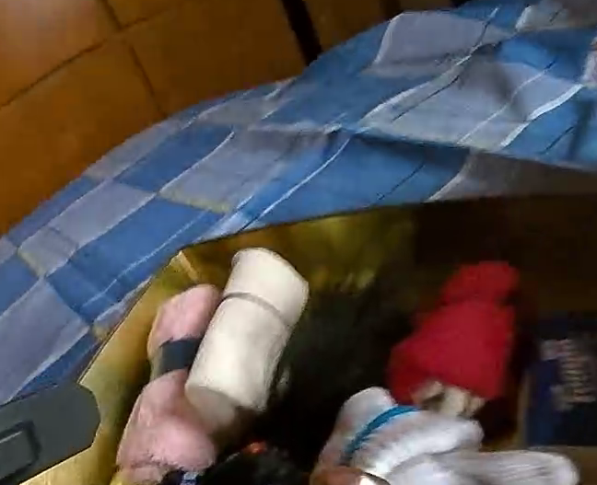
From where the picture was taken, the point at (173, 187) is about 62 centimeters away.
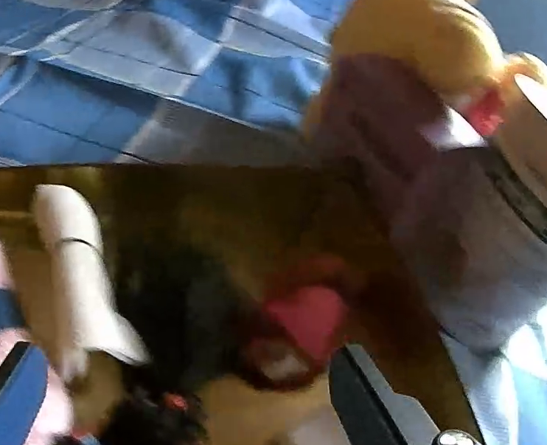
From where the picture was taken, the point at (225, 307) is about 22 centimeters away.
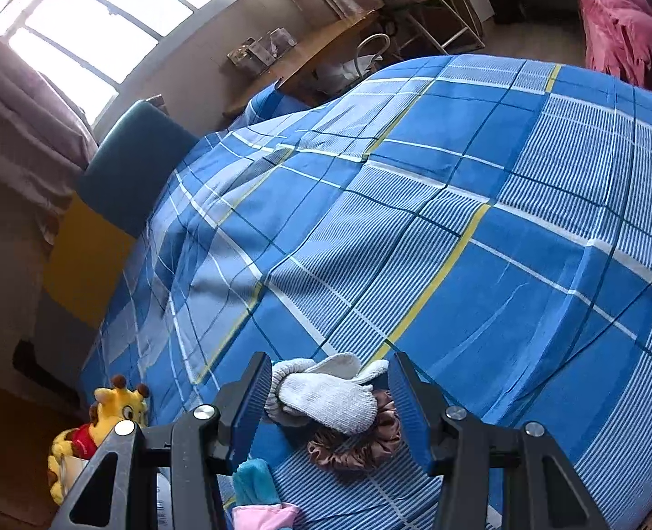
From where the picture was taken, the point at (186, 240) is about 44 centimeters away.
